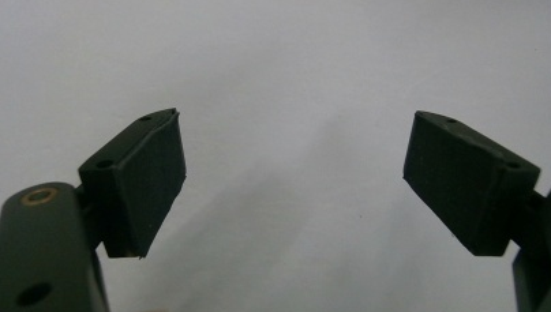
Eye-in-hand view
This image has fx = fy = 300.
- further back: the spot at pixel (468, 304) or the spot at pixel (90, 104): The spot at pixel (90, 104).
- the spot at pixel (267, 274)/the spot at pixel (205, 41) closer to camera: The spot at pixel (267, 274).
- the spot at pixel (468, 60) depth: 6.7 inches.
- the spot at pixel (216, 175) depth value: 5.3 inches.
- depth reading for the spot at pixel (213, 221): 5.0 inches.
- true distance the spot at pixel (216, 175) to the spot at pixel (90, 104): 3.0 inches.
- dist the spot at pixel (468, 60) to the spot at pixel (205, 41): 6.0 inches.
